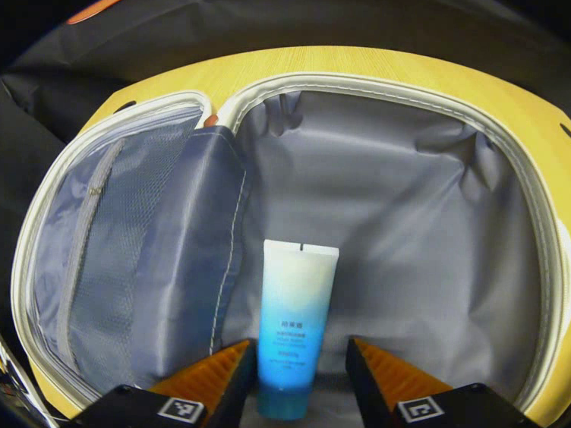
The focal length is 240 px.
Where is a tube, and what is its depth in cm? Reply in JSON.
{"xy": [292, 325], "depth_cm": 10.8}
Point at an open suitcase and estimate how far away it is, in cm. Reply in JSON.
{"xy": [399, 102], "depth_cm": 12.7}
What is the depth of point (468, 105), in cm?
10.8
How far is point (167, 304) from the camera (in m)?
0.085
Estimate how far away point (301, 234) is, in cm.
14.9
